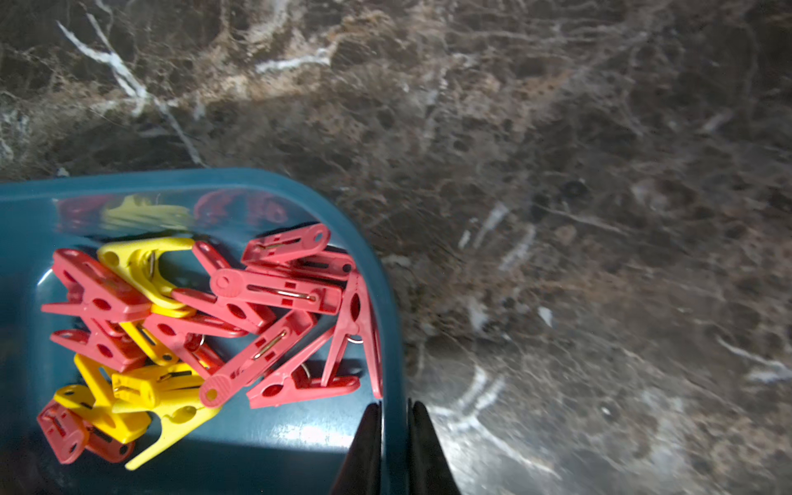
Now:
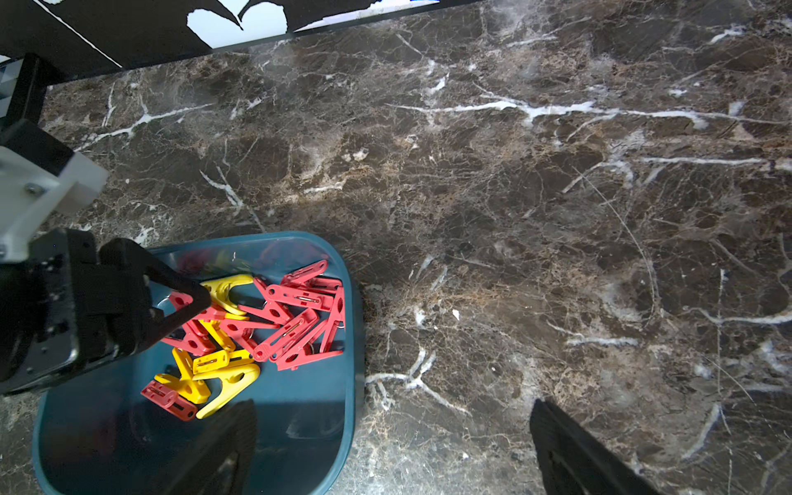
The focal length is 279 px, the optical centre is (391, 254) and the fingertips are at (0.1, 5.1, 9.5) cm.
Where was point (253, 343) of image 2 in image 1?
[204, 359]
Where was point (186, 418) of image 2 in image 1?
[117, 458]
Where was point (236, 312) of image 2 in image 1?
[168, 305]
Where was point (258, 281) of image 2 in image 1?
[201, 249]
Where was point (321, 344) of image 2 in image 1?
[324, 367]
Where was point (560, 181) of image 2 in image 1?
out of view
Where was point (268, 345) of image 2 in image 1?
[228, 379]
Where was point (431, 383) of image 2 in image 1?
[494, 426]
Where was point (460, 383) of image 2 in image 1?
[545, 429]
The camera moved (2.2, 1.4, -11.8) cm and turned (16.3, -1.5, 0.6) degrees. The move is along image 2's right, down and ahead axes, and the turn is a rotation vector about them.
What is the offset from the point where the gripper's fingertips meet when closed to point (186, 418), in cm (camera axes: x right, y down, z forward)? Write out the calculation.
Match in image 1: (117, 458)
Lens distortion: small
Corrected for the turn = (117, 458) rotated by (-16.3, 1.5, -0.6) degrees = (51, 611)
Shift in y = 611 - 418 = 193 px
Pixels from centre = 611 - 254 = 357 px
Depth = (focal length * move down - pixels from centre * move ahead) / shift = (279 * 1.4 - 357 * (-11.8)) / 193 = (390.6 - (-4212.6)) / 193 = 4603.2 / 193 = 23.9 cm
Right of the camera ≈ -17.7 cm
Down from the camera ≈ 13.3 cm
From the fingertips = (right, down, depth) - fingertips = (-17.7, 13.3, 23.9) - (0.1, 5.1, 9.5) = (-17.8, 8.2, 14.4) cm
Between the fingers? no
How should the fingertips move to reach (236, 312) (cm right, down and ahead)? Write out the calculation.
Match in image 1: (168, 305)
Lens distortion: small
Corrected for the turn = (168, 305) rotated by (-16.3, 1.5, -0.6) degrees = (159, 395)
Shift in y = 395 - 312 = 83 px
Pixels from centre = 395 - 254 = 141 px
Depth = (focal length * move down - pixels from centre * move ahead) / shift = (279 * 1.4 - 141 * (-11.8)) / 83 = (390.6 - (-1663.8)) / 83 = 2054.4 / 83 = 24.8 cm
Right of the camera ≈ -13.9 cm
Down from the camera ≈ 4.8 cm
From the fingertips = (right, down, depth) - fingertips = (-13.9, 4.8, 24.8) - (0.1, 5.1, 9.5) = (-14.0, -0.3, 15.3) cm
Between the fingers? no
